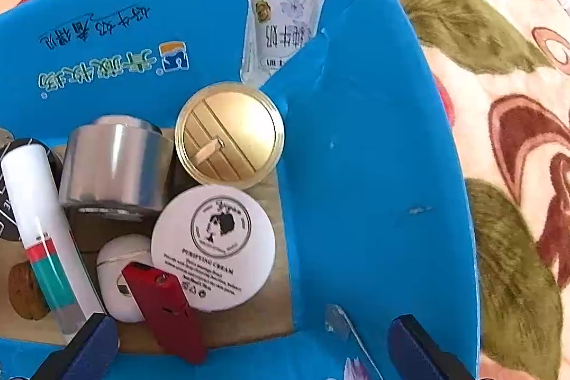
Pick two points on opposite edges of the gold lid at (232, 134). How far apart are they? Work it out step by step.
True size ≈ 6.2 cm
Opposite edges: (175, 128), (283, 141)
Size in pixels = sqrt((283 - 175)^2 + (141 - 128)^2) = 109 px
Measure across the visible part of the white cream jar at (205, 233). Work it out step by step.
True size ≈ 6.6 cm
Opposite edges: (174, 199), (258, 291)
Size in pixels = sqrt((258 - 174)^2 + (291 - 199)^2) = 125 px
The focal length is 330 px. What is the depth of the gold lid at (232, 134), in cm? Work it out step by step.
Depth = focal length * true size / size in pixels = 330 * 6.2 / 109 = 18.8 cm
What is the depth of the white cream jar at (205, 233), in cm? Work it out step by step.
Depth = focal length * true size / size in pixels = 330 * 6.6 / 125 = 17.4 cm
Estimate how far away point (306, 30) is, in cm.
16.1
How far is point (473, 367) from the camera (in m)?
0.093
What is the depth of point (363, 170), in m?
0.152
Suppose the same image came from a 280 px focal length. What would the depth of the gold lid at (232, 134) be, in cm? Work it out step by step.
Depth = focal length * true size / size in pixels = 280 * 6.2 / 109 = 15.9 cm
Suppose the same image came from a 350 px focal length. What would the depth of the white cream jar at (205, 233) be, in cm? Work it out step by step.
Depth = focal length * true size / size in pixels = 350 * 6.6 / 125 = 18.5 cm
